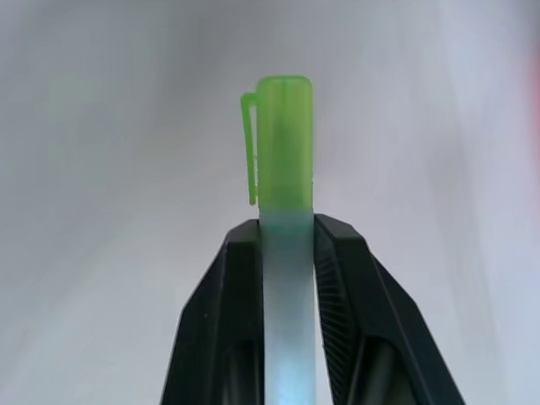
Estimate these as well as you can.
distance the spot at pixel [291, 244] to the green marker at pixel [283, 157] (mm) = 23
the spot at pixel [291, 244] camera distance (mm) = 92
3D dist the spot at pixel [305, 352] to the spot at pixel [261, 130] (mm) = 62
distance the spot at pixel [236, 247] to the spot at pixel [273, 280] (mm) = 22
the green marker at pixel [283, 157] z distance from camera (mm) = 90
